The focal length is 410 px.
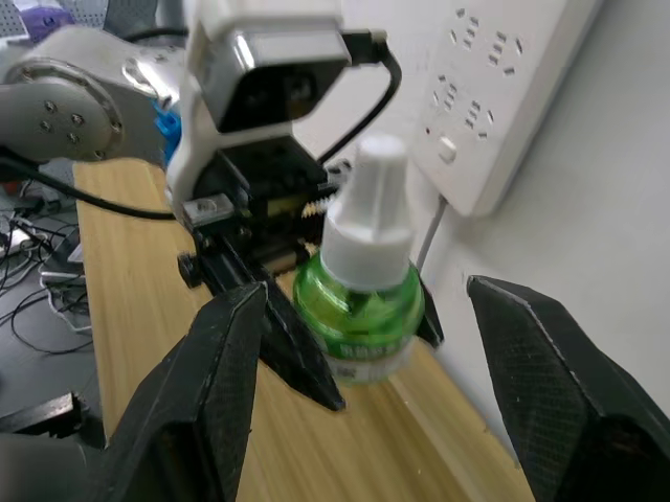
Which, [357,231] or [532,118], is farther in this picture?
[532,118]

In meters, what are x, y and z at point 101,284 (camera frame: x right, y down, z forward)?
(-0.265, 0.043, 0.463)

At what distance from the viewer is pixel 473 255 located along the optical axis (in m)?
0.343

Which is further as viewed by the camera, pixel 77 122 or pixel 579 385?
pixel 77 122

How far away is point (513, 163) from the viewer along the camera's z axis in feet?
0.841

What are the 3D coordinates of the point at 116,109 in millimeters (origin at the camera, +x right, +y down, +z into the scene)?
(-112, -71, 209)

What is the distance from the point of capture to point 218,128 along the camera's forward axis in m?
0.144

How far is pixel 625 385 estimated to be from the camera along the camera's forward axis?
2.41 inches

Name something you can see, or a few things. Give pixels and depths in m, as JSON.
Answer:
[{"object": "bottle", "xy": [361, 302], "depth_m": 0.125}]

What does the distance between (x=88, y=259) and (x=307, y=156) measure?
0.428 meters

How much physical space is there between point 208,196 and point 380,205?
0.276ft

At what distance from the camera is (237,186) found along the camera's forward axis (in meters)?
0.154

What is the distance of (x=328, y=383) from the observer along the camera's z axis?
12.5cm

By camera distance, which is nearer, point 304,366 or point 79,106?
point 304,366

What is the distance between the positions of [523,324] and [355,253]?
50 millimetres

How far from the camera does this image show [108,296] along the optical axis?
0.452 metres

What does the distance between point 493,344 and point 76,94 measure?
218mm

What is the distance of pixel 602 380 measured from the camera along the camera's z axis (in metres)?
0.062
